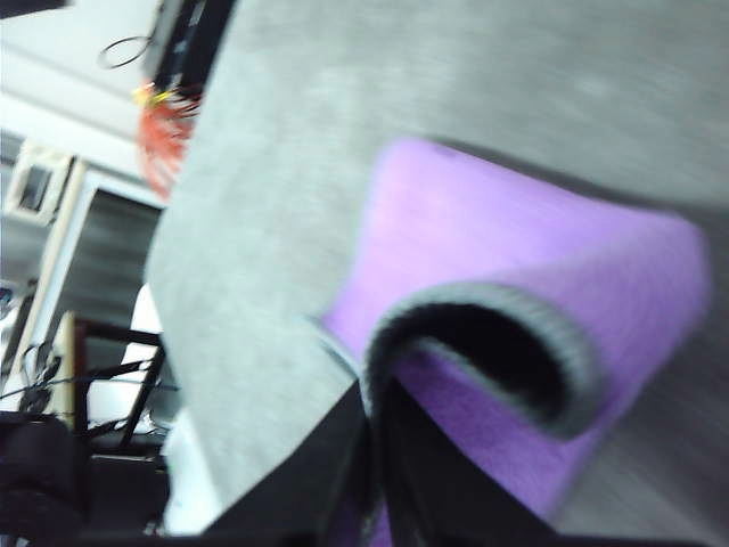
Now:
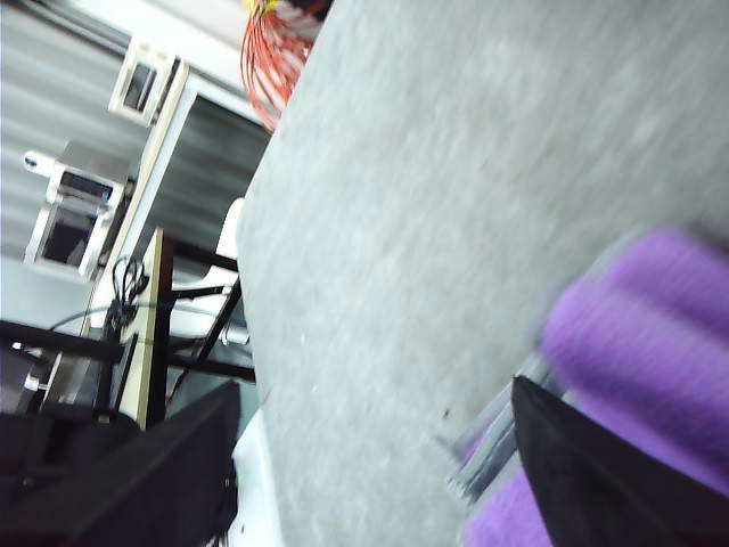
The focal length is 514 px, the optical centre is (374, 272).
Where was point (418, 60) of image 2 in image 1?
[279, 97]
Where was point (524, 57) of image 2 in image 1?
[342, 75]
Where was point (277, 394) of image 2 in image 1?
[197, 381]
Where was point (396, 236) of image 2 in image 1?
[276, 220]
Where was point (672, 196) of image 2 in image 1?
[420, 129]
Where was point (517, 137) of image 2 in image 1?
[343, 125]
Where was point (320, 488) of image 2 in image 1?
[239, 426]
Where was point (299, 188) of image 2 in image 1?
[199, 219]
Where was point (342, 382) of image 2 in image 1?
[248, 341]
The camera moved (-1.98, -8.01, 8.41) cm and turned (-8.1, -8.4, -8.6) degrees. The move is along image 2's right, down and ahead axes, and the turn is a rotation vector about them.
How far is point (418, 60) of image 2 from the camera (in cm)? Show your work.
Match in image 1: (279, 97)
Lens distortion: small
Corrected for the turn = (279, 97) rotated by (8.1, 8.4, 8.6) degrees = (386, 7)
Shift in y = 7 − 60 = -53 px
Pixels from centre = 7 − 272 = -265 px
Depth = (focal length × move down − pixels from centre × move ahead) / shift = (514 × (-8.01) − (-265) × 8.41) / (-53) = (-4117.14 − (-2228.65)) / (-53) = -1888.49 / (-53) = 35.6 cm
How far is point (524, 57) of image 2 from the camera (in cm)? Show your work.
Match in image 1: (342, 75)
Lens distortion: small
Corrected for the turn = (342, 75) rotated by (8.1, 8.4, 8.6) degrees = (456, -12)
Shift in y = -12 − 57 = -69 px
Pixels from centre = -12 − 272 = -284 px
Depth = (focal length × move down − pixels from centre × move ahead) / shift = (514 × (-8.01) − (-284) × 8.41) / (-69) = (-4117.14 − (-2388.44)) / (-69) = -1728.7 / (-69) = 25.1 cm
